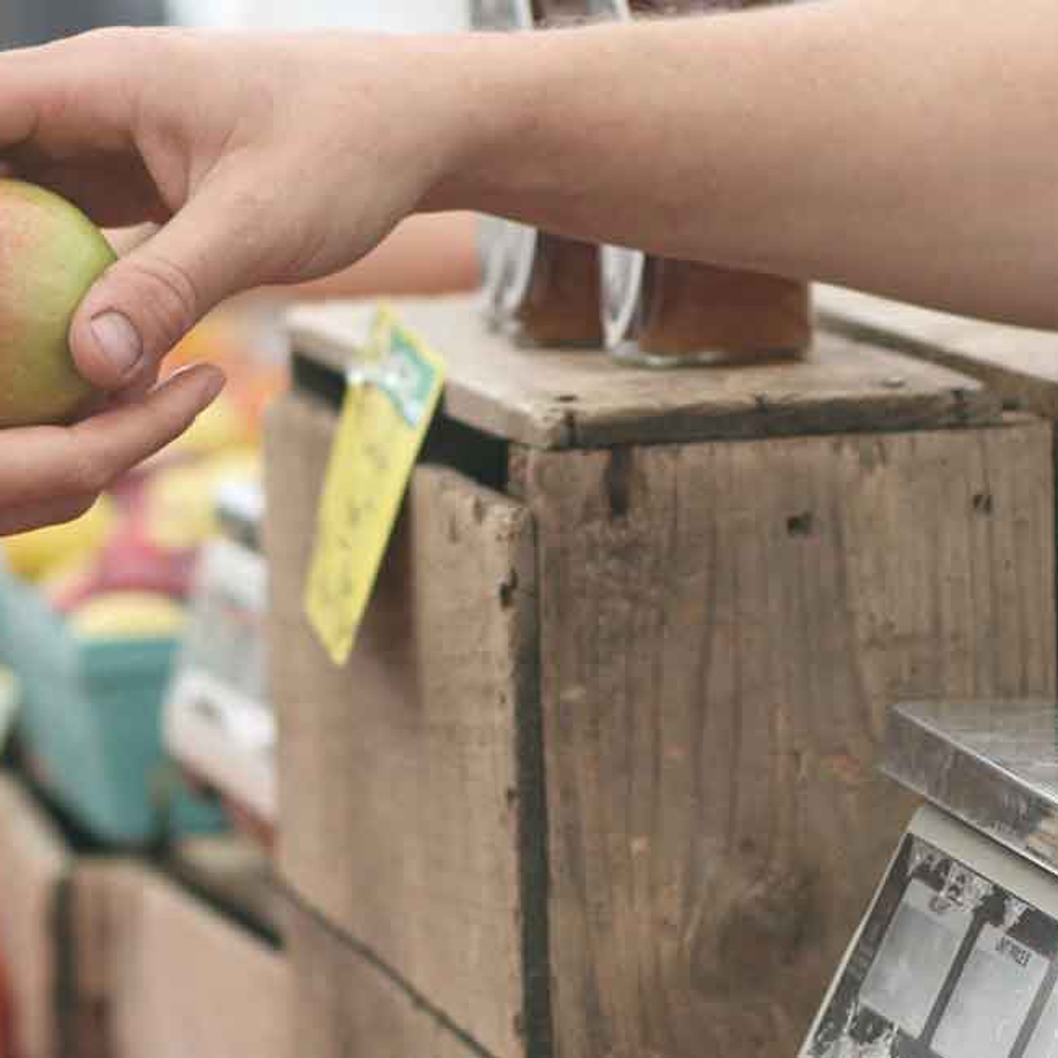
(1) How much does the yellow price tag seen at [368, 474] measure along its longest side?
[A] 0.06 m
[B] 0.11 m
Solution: [B]
